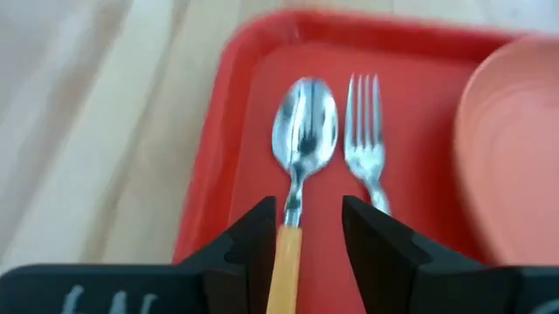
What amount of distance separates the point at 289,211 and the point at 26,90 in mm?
193

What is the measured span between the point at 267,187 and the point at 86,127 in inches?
4.83

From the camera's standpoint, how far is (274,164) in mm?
175

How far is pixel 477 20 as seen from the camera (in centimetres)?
26.3

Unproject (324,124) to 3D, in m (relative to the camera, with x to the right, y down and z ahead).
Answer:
(0.027, -0.022, 0.179)

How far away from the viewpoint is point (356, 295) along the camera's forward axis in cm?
14.6

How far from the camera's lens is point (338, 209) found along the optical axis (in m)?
0.166

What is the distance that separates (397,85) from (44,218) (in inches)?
9.52

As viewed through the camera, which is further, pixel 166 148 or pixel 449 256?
pixel 166 148

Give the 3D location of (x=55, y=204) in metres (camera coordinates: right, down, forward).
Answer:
(-0.126, 0.025, 0.155)

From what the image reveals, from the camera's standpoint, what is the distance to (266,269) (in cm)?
8.2

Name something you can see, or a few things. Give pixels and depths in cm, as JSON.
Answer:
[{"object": "spoon", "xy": [304, 131], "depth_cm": 17.6}, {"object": "fork", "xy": [367, 139], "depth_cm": 18.7}]

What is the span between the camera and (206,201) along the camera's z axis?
14.3cm

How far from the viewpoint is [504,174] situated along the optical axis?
184 mm

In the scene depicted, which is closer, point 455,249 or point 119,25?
point 455,249

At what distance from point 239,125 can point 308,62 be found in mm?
79

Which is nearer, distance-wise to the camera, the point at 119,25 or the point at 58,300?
the point at 58,300

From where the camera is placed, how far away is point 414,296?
0.058 meters
